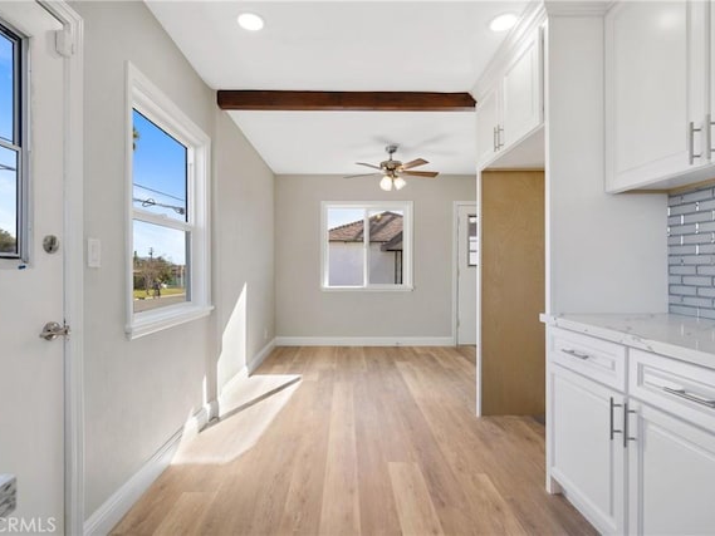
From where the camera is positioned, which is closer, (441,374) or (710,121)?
(710,121)

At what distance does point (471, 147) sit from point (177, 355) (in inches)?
141

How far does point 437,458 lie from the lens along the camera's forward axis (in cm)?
219

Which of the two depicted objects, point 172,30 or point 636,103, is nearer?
point 636,103

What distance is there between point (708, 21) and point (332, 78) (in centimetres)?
198

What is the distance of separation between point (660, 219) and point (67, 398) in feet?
8.98

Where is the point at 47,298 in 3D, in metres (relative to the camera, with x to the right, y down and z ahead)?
(-1.10, 0.11, 1.24)

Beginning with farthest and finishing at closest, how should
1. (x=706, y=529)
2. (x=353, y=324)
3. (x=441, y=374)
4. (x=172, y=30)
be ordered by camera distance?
(x=353, y=324) > (x=441, y=374) > (x=172, y=30) > (x=706, y=529)

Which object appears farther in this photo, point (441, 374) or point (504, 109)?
point (441, 374)

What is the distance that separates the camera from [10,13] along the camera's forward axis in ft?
3.61

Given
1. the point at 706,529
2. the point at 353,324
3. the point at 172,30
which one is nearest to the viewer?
the point at 706,529

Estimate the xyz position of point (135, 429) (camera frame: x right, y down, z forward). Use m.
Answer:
(-1.10, 0.80, 1.73)

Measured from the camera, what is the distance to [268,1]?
1.85 metres

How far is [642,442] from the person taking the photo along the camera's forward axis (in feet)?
4.39

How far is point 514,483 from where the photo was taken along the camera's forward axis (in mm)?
1956

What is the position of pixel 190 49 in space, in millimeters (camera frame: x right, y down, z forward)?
(-1045, -1363, 2214)

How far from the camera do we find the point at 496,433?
255cm

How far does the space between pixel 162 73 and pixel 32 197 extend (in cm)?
121

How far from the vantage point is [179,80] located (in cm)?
221

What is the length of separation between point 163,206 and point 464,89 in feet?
7.69

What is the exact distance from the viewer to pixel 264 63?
241 cm

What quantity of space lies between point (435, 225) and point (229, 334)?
11.0 ft

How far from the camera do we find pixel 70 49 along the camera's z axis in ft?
4.31
